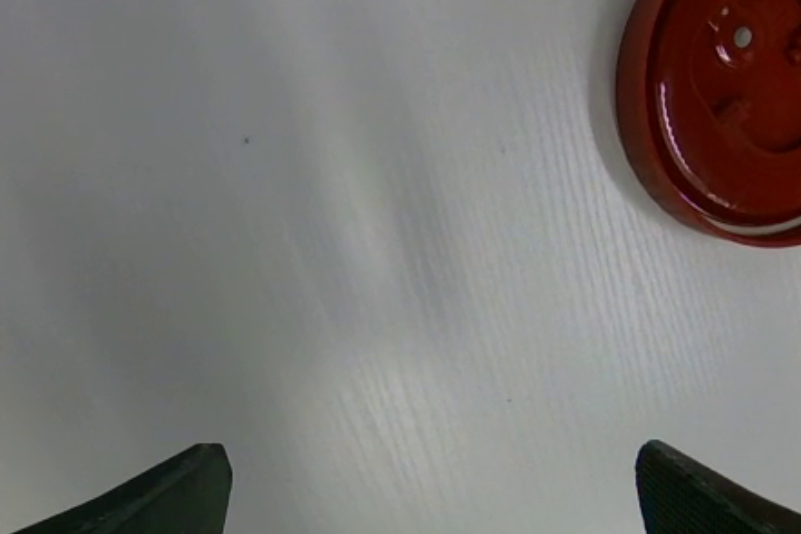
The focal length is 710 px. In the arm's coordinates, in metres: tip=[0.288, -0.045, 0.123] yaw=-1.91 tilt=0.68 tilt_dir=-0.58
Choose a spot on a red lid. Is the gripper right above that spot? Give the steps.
Red lid: at (781, 55)
Where the gripper would land: (372, 360)
Offset right in the picture ≈ 0.148 m
Offset up in the picture ≈ 0.105 m
Picture right, in the arm's axes = (cos(yaw), sin(yaw)) = (cos(-1.91), sin(-1.91)) = (-0.333, -0.943)
Picture up, in the arm's axes = (-sin(yaw), cos(yaw)) = (0.943, -0.333)
Move = offset right × picture right + offset up × picture up = 0.148 × (-0.333, -0.943) + 0.105 × (0.943, -0.333) = (0.050, -0.175) m
Goal = tip + move = (0.288, -0.045) + (0.050, -0.175) = (0.338, -0.220) m
Length of the move = √(0.050² + (-0.175)²) = 0.182 m
Lined up (within 0.02 m)? 0.182 ≥ 0.02, so no
